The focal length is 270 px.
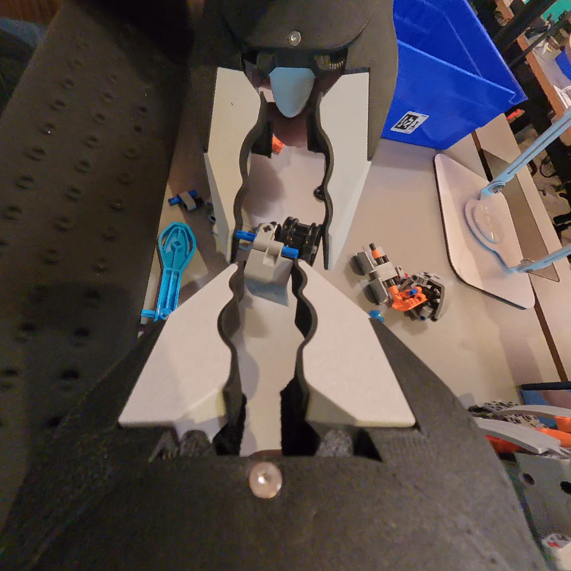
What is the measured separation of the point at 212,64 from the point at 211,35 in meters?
0.012

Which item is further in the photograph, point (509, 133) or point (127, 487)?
point (509, 133)

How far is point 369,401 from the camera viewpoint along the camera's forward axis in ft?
0.225

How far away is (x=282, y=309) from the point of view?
22.4 centimetres

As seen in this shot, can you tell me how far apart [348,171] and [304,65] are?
0.060m

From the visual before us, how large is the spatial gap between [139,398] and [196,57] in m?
0.161

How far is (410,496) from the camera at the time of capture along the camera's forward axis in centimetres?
4.8

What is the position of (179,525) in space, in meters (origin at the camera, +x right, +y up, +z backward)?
(-0.017, -0.038, -0.042)

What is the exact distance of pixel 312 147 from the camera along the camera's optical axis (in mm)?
172

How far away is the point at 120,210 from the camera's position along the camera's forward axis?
0.563 ft

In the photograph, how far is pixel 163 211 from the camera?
0.207 metres

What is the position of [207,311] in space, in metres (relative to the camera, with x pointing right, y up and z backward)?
(-0.028, -0.009, -0.094)

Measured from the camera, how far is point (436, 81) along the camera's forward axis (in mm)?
310

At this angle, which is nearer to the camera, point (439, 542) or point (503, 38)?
point (439, 542)

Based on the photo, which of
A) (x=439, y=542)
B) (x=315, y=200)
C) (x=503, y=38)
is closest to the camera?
(x=439, y=542)

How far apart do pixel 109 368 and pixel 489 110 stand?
1.699 feet

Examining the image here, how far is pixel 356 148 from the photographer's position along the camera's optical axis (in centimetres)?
14.9

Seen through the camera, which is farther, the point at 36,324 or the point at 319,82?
the point at 319,82

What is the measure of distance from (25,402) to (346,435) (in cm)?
14.8

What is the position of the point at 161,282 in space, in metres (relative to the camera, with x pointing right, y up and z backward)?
(-0.081, 0.002, -0.175)

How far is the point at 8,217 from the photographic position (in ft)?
0.463

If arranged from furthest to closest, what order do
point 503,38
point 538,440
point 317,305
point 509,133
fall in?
point 503,38 → point 509,133 → point 538,440 → point 317,305

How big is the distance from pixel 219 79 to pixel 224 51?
0.013 m
